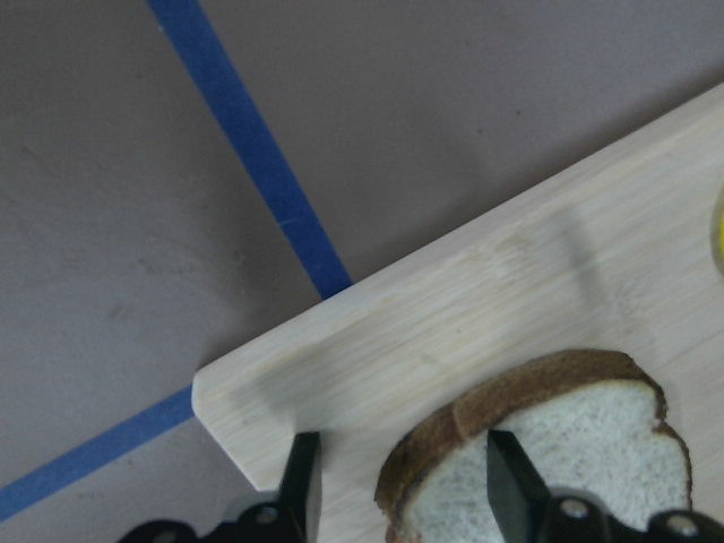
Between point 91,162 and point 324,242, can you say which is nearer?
point 91,162

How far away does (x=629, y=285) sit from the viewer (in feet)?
0.515

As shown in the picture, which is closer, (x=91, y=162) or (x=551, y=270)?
(x=91, y=162)

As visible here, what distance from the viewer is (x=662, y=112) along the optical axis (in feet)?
0.511

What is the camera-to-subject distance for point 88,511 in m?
0.161

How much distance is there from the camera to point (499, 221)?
0.146 m

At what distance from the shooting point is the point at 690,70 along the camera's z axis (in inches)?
6.03

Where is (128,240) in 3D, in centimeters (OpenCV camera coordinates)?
(-6.0, -0.8, 13.4)

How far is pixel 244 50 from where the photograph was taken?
0.407 feet

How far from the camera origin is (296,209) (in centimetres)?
14.1

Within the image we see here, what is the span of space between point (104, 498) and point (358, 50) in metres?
0.150

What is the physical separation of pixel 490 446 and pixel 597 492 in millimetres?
49

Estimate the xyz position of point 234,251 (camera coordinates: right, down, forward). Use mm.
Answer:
(-35, -5, 141)

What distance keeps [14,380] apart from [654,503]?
0.202 meters

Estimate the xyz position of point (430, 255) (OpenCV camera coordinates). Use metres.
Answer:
(0.019, -0.005, 0.147)

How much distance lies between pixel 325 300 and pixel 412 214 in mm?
35

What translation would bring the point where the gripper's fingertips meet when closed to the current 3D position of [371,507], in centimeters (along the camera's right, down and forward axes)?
(-0.9, 1.7, 0.6)

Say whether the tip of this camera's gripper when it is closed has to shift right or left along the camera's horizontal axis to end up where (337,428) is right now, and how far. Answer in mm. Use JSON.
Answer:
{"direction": "left", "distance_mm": 19}

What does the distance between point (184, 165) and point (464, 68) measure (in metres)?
0.076

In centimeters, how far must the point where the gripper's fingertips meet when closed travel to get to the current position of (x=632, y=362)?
7.7

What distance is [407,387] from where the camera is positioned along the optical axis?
0.500ft

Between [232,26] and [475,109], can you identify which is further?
[475,109]

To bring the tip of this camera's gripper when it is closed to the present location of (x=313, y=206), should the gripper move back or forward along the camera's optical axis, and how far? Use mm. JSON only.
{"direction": "back", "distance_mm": 18}

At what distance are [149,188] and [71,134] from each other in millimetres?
21

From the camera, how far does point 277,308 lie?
150 millimetres
